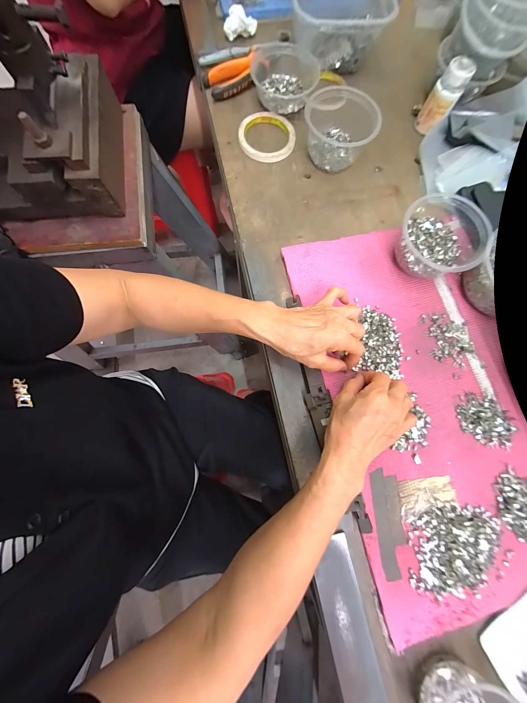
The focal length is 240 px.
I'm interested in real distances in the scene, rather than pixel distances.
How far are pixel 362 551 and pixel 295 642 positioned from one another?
2.653 ft

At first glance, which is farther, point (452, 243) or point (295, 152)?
point (295, 152)

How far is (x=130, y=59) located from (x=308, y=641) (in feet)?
5.392

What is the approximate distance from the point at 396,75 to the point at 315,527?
77.8 cm

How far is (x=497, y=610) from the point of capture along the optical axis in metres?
0.288

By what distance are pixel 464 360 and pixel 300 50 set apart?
574 mm

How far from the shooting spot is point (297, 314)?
28.7cm

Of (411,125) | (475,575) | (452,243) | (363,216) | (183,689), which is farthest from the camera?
(411,125)

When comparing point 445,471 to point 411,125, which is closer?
point 445,471

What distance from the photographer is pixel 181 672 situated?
194mm

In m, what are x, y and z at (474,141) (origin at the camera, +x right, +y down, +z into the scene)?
(0.373, -0.372, 0.424)

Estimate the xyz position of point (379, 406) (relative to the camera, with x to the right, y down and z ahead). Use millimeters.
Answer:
(124, 58, 255)

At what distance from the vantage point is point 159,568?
16.64 inches

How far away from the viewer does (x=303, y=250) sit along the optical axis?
14.54 inches

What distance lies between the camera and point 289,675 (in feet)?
2.188

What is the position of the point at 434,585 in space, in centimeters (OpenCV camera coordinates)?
(20.3, 27.9, 28.5)

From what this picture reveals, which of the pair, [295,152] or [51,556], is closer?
[51,556]

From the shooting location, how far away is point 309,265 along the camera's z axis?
0.367 meters

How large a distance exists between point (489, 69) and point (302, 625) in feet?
4.534

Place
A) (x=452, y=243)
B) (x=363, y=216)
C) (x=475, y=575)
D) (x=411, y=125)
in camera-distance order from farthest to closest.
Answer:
1. (x=411, y=125)
2. (x=363, y=216)
3. (x=452, y=243)
4. (x=475, y=575)

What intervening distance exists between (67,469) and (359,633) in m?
0.370

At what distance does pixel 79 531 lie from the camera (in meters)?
0.185

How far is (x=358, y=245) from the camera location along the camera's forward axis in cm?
37.8
